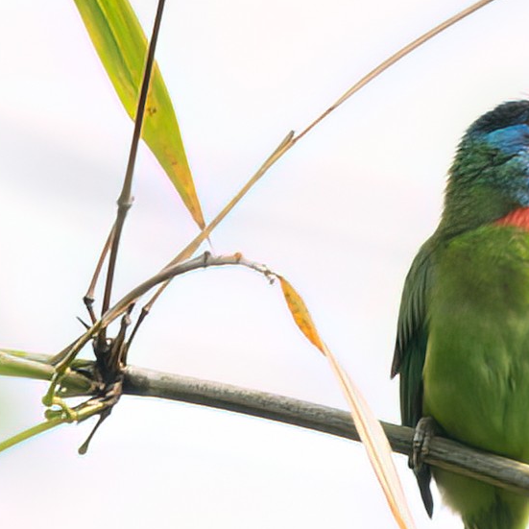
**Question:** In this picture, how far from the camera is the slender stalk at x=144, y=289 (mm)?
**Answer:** The depth is 657 millimeters.

